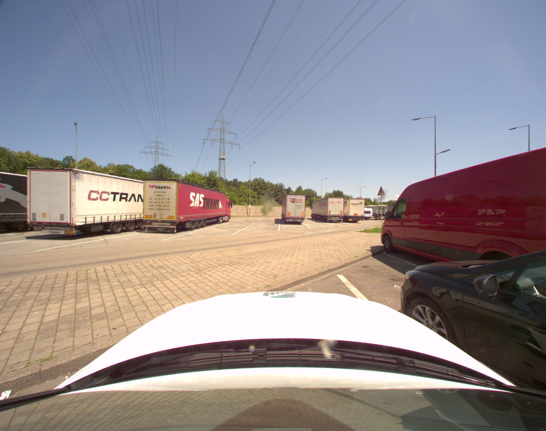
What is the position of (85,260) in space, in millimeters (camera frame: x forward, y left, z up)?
(6690, 6265, -1508)

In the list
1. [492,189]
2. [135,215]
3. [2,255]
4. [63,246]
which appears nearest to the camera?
[492,189]

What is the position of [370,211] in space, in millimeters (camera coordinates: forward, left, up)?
(44753, -20603, 659)

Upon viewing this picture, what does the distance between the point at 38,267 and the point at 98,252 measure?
2.55 metres

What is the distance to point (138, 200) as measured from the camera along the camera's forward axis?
54.8ft

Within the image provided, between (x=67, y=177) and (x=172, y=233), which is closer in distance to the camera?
(x=67, y=177)

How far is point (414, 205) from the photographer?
630cm

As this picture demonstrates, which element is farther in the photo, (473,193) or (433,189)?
(433,189)

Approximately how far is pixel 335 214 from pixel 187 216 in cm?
2244

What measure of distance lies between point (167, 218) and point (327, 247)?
12.2 meters

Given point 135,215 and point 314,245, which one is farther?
point 135,215

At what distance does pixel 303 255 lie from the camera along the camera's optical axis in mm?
7103

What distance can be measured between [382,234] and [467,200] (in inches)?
168

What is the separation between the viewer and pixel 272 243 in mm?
9513

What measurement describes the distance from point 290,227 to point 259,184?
3699 cm

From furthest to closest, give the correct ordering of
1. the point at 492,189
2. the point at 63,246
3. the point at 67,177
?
1. the point at 67,177
2. the point at 63,246
3. the point at 492,189

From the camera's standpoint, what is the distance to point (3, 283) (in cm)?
406

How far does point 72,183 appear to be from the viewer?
11.4 meters

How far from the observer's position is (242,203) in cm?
5015

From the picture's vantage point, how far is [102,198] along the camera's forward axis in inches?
523

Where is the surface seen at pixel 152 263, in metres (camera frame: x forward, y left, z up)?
(5.70, 3.47, -1.36)

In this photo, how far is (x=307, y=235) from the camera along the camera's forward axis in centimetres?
1399

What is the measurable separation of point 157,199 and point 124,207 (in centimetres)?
260
